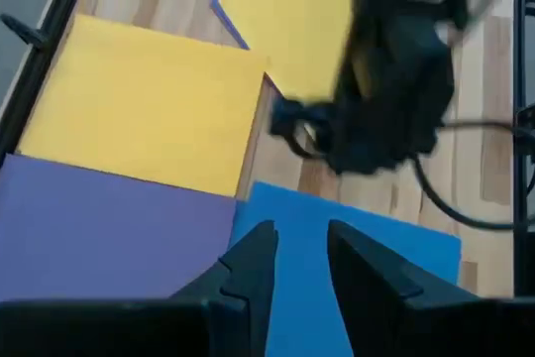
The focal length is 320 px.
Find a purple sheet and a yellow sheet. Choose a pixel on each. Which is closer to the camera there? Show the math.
Purple sheet: at (88, 233), depth: about 42.2 cm
Yellow sheet: at (144, 114), depth: about 46.9 cm
Comparison: 42.2 < 46.9
Closer: purple sheet
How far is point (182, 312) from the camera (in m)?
0.04
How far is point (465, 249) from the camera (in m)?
0.45
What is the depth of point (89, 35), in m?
0.50
